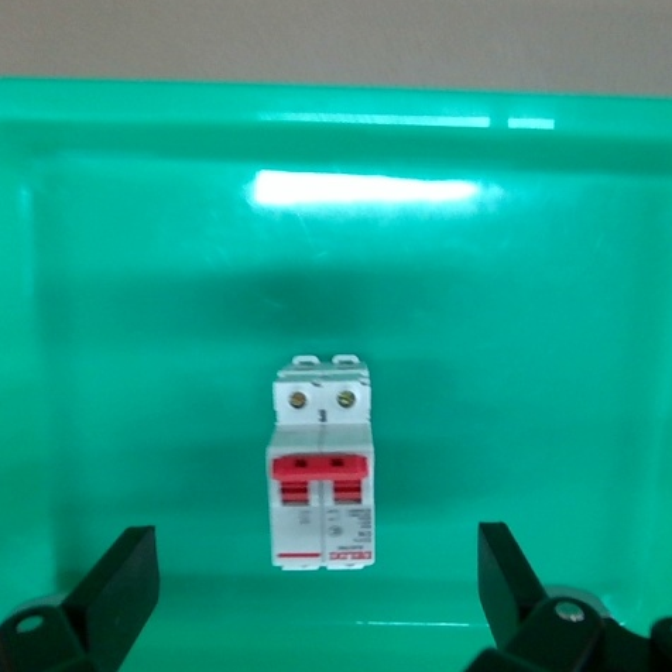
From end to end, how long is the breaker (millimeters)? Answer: 82 millimetres.
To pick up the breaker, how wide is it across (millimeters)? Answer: 35 millimetres.
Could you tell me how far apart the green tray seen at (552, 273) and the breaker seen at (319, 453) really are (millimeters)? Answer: 129 millimetres.
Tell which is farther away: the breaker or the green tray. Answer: The green tray.
